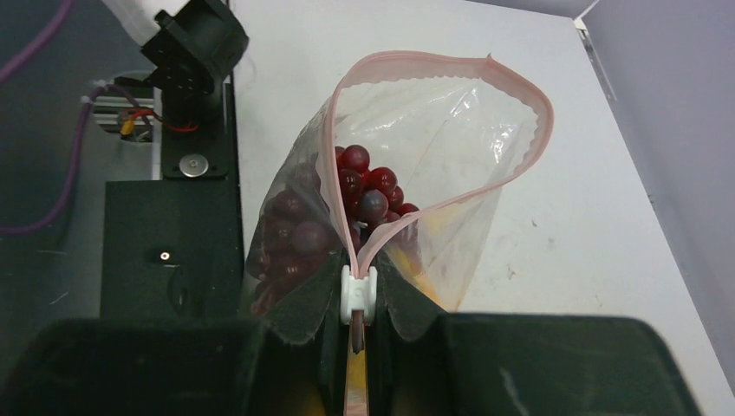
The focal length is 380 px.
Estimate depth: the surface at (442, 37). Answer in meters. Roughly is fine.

Roughly 0.65 meters from the viewpoint.

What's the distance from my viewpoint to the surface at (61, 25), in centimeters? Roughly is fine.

About 45 centimeters from the camera.

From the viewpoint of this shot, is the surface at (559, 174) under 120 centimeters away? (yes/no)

Yes.

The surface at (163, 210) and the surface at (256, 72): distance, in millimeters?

They're about 226 millimeters apart.

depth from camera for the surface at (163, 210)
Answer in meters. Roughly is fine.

I'd say 0.41 meters.

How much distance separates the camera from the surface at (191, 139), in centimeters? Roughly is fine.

It's 44 centimeters away.

